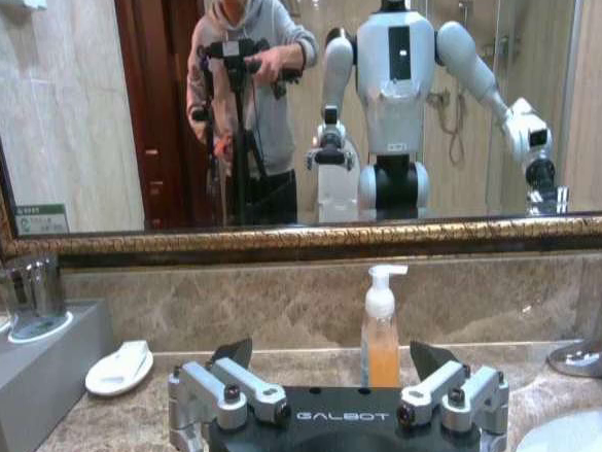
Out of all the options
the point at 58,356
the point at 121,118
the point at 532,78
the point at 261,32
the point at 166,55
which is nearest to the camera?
the point at 58,356

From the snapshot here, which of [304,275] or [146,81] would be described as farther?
[146,81]

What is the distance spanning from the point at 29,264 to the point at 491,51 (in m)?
2.532

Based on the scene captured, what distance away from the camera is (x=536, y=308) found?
1.504 feet

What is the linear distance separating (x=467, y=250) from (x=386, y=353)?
177 mm

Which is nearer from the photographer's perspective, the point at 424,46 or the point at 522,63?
the point at 424,46

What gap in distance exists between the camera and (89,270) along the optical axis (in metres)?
0.506

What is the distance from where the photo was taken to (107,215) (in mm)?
845

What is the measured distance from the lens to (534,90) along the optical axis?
1.905 m

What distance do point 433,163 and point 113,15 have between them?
1.833 metres

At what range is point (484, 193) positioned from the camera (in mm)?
2134

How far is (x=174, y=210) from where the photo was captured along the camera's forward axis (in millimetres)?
1552

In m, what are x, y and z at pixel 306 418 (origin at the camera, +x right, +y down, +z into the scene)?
(0.002, 0.051, 0.115)

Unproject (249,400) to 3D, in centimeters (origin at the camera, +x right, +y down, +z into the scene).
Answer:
(-1.8, 4.7, 11.7)

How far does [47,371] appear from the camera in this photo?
1.324 ft

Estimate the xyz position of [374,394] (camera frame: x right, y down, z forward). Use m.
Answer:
(0.028, 0.049, 0.125)

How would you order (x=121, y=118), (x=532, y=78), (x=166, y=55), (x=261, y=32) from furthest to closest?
(x=532, y=78) → (x=166, y=55) → (x=261, y=32) → (x=121, y=118)

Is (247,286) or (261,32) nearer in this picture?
(247,286)

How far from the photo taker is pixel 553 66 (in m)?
1.776

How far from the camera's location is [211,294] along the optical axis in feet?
1.625

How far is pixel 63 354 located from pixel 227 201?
0.900 meters

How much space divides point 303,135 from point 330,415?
2.307 metres

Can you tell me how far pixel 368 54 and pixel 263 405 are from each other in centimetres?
96.3
